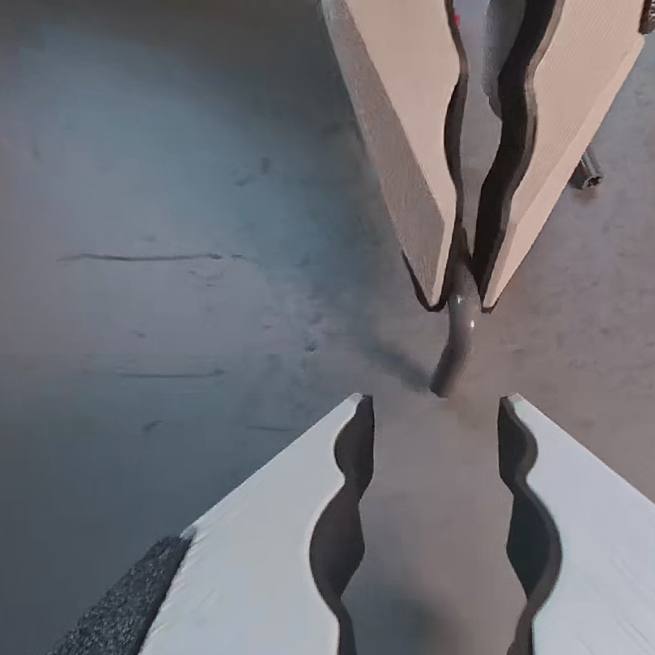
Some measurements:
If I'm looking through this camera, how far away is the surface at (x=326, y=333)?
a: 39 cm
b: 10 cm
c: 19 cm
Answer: c
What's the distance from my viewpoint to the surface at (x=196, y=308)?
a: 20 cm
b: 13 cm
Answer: a
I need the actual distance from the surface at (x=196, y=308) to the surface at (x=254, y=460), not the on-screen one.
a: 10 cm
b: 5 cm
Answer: b
